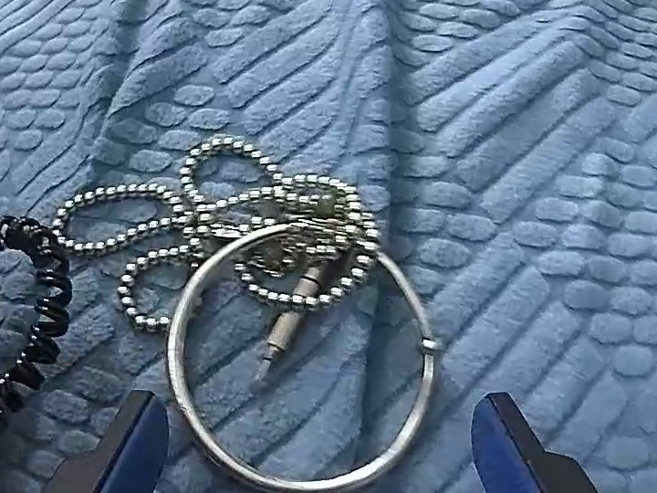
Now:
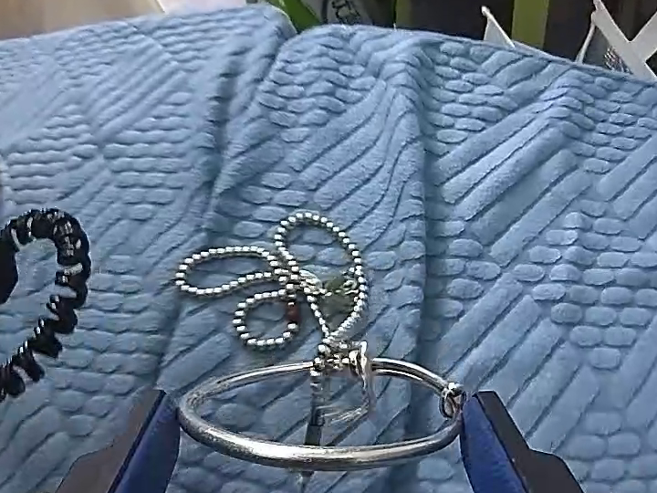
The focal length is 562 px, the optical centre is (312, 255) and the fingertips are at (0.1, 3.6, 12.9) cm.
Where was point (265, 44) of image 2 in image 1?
out of view
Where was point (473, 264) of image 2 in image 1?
[457, 217]
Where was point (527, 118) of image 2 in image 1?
[533, 27]
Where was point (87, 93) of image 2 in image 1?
out of view
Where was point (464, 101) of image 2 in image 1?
[450, 1]
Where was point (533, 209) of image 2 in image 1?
[541, 145]
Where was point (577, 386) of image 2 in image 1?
[596, 400]
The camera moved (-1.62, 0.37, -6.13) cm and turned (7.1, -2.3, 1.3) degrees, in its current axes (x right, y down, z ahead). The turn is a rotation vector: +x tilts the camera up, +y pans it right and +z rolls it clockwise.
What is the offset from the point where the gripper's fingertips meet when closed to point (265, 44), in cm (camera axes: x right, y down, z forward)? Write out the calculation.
Match in image 1: out of view, so can't triangulate
Estimated depth ~ 28.7 cm
Right of the camera ~ -2.5 cm
Down from the camera ~ -11.4 cm
Offset = (right, down, depth) - fingertips = (-2.5, -11.4, 28.7) - (0.1, 3.6, 12.9) = (-2.6, -15.0, 15.8) cm
Would closing now pinch that exact spot? no
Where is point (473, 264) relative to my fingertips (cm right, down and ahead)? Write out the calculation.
Match in image 1: (457, 217)
Lens distortion: small
Without the rotation = (457, 217) rotated by (-7.1, 2.3, -1.3) degrees = (481, 283)
Shift in y = 283 - 264 = 19 px
Pixels from centre = 283 - 255 = 28 px
Depth = (focal length * move down - pixels from centre * move ahead) / shift = (562 * 0.37 - 28 * (-6.13)) / 19 = (207.94 - (-171.64)) / 19 = 379.58 / 19 = 20.0 cm
Right of the camera ~ 5.9 cm
Down from the camera ~ 0.3 cm
Offset = (right, down, depth) - fingertips = (5.9, 0.3, 20.0) - (0.1, 3.6, 12.9) = (5.8, -3.3, 7.1) cm
Would closing now pinch that exact spot? no
